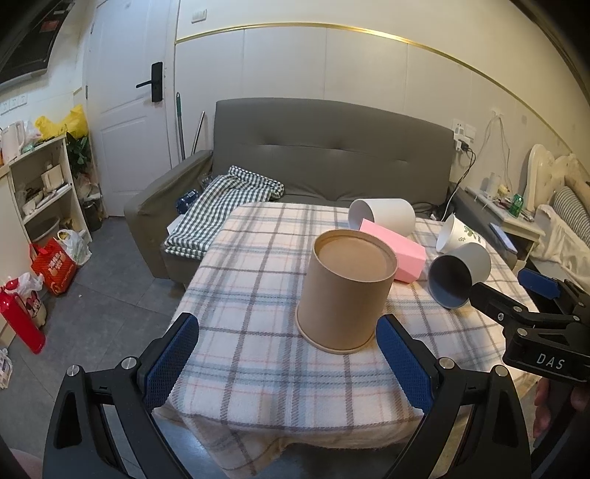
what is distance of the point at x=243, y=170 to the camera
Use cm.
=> 97.0 centimetres.
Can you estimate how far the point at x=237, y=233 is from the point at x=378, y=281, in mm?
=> 251 millimetres.
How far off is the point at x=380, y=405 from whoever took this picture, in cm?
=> 14.9 centimetres.
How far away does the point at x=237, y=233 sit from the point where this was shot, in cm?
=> 35.2 centimetres.
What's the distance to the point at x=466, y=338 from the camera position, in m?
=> 0.195 metres.
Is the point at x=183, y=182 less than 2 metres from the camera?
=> Yes.
